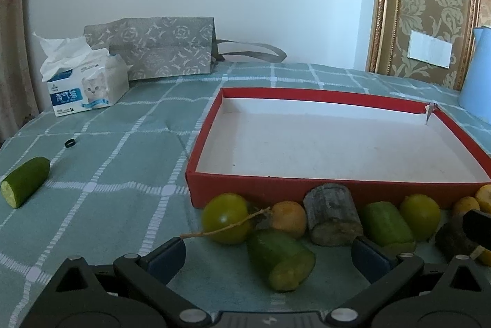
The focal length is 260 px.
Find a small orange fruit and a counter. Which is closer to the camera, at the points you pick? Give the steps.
Small orange fruit: at (289, 219), depth: about 16.0 cm
Counter: at (110, 209), depth: about 18.4 cm
Compare the depths: 16.0 < 18.4
Closer to the camera: small orange fruit
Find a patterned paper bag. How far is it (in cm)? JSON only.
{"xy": [157, 48], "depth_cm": 42.6}
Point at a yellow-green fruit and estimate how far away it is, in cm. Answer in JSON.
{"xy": [420, 217], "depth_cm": 16.2}
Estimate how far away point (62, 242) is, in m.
0.15
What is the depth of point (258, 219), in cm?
16.0
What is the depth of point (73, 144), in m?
0.26
